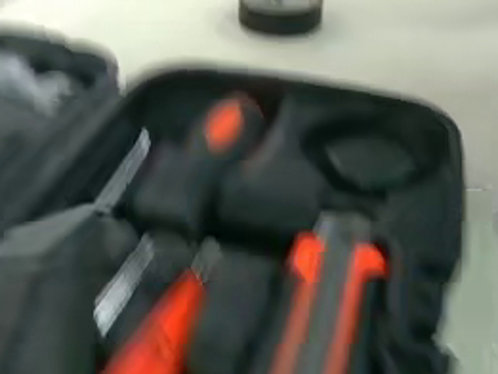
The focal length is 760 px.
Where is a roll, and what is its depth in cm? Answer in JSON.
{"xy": [279, 6], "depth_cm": 43.6}
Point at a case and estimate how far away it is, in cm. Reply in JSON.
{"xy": [212, 304], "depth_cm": 22.1}
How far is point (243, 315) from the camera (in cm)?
21.8
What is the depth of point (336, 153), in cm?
30.1
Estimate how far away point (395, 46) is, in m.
0.427
